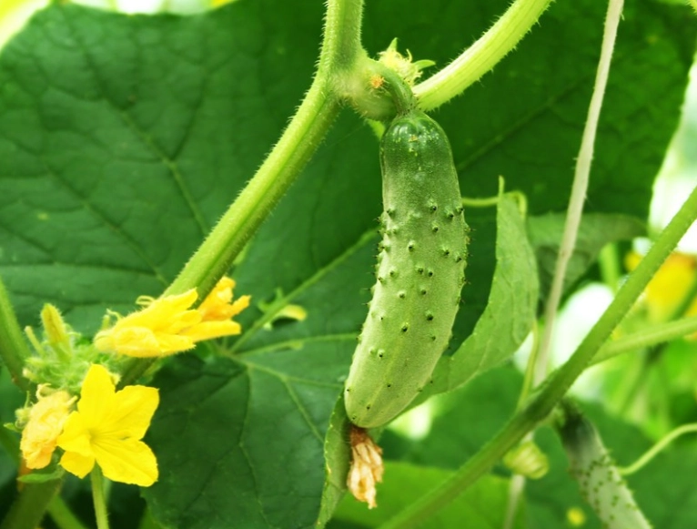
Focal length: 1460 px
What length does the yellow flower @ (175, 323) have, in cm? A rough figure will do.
approximately 5 cm

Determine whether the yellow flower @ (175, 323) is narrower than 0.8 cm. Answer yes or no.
no

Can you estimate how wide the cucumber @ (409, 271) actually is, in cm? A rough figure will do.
approximately 3 cm

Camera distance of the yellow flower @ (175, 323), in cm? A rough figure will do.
approximately 48 cm

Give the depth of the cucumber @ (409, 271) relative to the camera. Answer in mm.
approximately 471 mm

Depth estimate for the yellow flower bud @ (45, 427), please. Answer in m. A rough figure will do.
approximately 0.47 m

